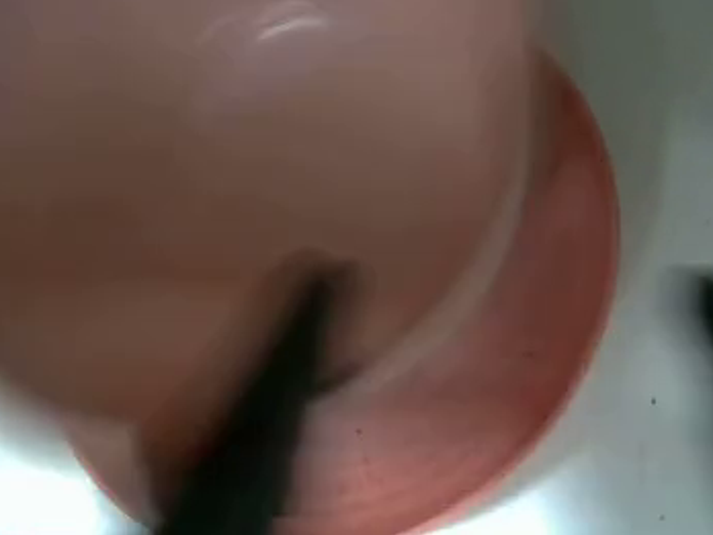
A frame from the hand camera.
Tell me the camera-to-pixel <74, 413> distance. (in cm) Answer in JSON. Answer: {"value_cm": 16.9}
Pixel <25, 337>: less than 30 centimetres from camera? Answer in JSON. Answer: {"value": true}
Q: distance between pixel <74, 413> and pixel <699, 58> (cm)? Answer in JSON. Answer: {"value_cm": 20.6}
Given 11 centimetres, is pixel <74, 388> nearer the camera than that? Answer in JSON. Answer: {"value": false}
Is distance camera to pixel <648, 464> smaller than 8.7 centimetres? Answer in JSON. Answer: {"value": false}
